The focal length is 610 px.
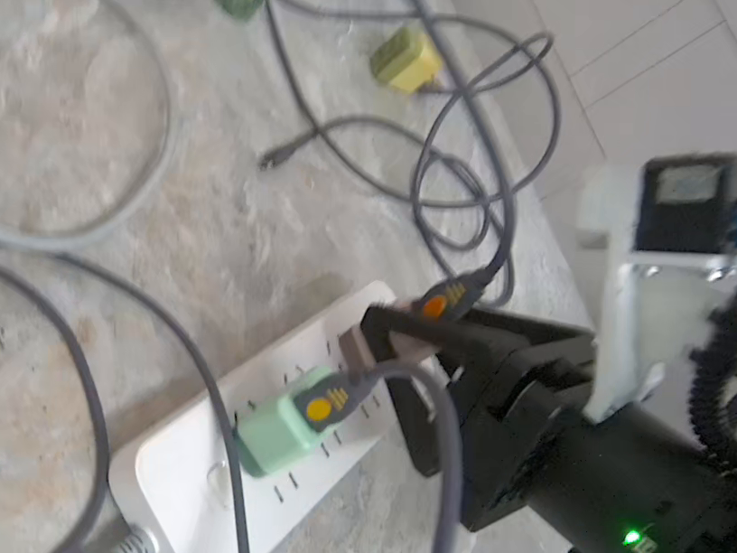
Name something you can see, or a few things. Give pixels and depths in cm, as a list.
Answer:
- green adapter (279, 422): 25.0 cm

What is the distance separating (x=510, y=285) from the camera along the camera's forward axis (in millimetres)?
580

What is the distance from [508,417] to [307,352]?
0.354ft

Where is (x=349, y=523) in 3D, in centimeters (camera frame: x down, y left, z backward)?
(13.2, 1.2, -34.7)

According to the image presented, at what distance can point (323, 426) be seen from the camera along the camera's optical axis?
24.9 centimetres

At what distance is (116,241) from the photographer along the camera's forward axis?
29.7 cm

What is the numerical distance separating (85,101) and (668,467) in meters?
0.309

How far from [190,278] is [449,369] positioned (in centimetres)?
14.0

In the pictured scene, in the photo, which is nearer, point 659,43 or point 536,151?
point 659,43

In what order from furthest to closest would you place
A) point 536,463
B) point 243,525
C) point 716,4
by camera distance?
point 716,4 > point 536,463 > point 243,525

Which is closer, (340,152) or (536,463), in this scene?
(536,463)

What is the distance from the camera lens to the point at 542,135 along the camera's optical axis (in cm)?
76.3

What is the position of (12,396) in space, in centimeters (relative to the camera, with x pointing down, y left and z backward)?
(4.8, 15.1, -22.7)

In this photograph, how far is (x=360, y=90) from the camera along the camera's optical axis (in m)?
0.532

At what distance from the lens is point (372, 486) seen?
1.218 feet

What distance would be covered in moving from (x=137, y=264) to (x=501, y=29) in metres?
0.599

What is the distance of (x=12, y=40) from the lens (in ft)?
0.964

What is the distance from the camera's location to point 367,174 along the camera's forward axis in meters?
0.488
